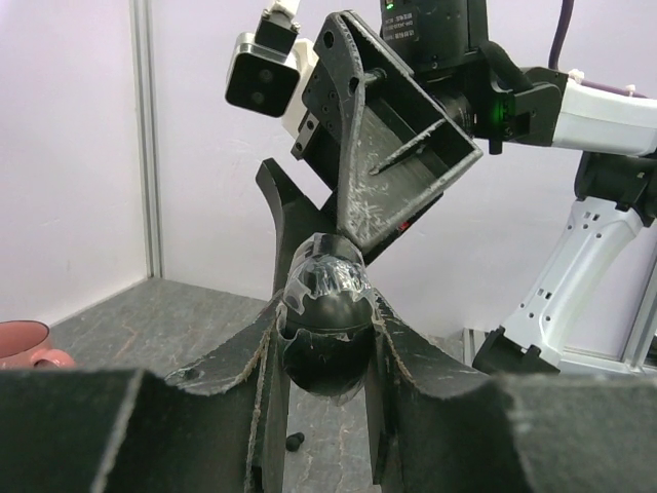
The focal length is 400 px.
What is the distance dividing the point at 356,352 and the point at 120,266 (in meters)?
0.91

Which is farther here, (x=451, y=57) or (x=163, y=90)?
(x=163, y=90)

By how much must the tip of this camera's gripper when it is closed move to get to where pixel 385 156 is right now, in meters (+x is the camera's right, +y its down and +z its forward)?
(0.024, -0.059, 0.027)

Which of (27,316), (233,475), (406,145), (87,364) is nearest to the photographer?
(233,475)

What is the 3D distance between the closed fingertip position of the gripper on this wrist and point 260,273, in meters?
0.77

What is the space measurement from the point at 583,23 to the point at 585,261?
0.42 metres

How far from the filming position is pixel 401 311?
32.78 inches

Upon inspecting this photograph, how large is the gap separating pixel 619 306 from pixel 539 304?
378 mm

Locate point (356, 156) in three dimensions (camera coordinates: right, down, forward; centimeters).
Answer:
(0.9, -3.8, 16.7)

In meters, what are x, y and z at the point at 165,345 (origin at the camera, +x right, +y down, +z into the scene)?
(-0.285, 0.165, 0.677)

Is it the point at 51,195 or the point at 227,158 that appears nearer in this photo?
the point at 51,195

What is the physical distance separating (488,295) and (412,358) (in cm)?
75.1

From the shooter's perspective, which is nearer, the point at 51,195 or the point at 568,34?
the point at 568,34

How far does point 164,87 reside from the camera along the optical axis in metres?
0.85

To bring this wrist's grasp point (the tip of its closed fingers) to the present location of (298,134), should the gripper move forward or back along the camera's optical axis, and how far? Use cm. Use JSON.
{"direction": "forward", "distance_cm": 12.3}

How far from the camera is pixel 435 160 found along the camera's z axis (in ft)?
0.62

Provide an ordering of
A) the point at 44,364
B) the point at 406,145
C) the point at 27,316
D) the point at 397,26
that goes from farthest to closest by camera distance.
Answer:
the point at 27,316 > the point at 44,364 > the point at 397,26 > the point at 406,145

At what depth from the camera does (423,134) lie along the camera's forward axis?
178mm

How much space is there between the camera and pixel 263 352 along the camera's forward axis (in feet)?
0.29

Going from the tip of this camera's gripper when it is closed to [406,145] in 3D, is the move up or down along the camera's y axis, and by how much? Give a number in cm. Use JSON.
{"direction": "up", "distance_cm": 6.3}

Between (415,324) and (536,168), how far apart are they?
1.227 ft

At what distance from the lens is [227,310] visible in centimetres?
81.1

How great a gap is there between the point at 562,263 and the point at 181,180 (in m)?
0.77

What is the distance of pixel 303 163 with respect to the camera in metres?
0.81

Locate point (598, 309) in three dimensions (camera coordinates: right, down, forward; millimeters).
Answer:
(481, 112, 723)

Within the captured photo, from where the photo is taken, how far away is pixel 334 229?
10.46 inches

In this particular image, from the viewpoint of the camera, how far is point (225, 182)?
87.4 cm
